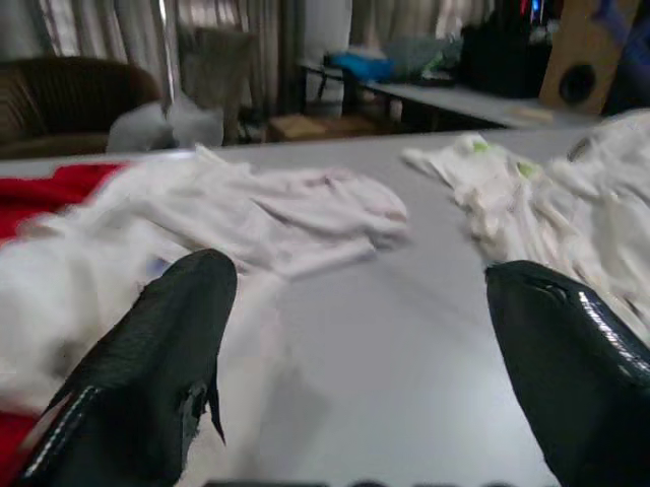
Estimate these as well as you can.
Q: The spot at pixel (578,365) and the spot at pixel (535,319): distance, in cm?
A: The distance is about 1.3 centimeters.
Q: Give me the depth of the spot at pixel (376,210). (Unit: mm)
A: Around 533 millimeters.
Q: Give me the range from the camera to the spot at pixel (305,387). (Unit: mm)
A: Depth: 274 millimeters.
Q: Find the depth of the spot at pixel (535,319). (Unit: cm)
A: Maybe 7.9 centimeters.
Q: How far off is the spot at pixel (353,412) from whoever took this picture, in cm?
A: It's roughly 25.9 centimeters from the lens.
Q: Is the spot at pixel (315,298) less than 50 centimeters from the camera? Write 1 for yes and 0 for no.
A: 1
